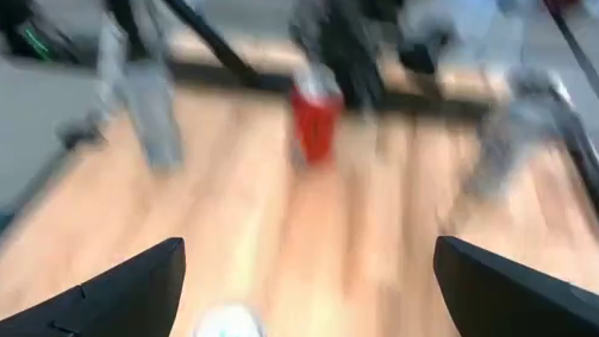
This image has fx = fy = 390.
Lining the jaws up with the can @ <229, 335> requires a translation of 4.3 cm left and 13.2 cm down.
Taken left-right from the claw, the red canned beverage is located 3.7 cm right.
Along where the gripper points, the separation between its tips and the can @ <229, 335> is 11.2 cm.
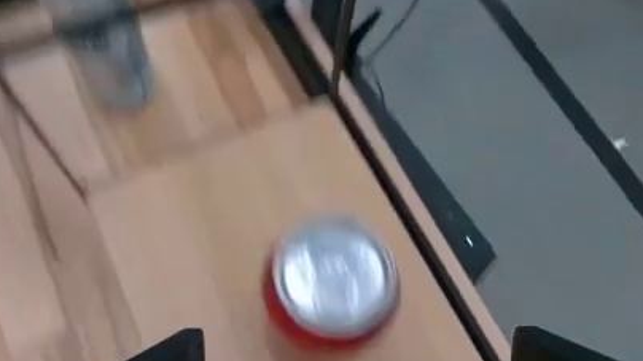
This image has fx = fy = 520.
Taken left-right from the claw, the red canned beverage @ <331, 287> is located 0.3 cm left.
Along where the gripper points, the separation between its tips and the red canned beverage @ <331, 287> is 11.4 cm.
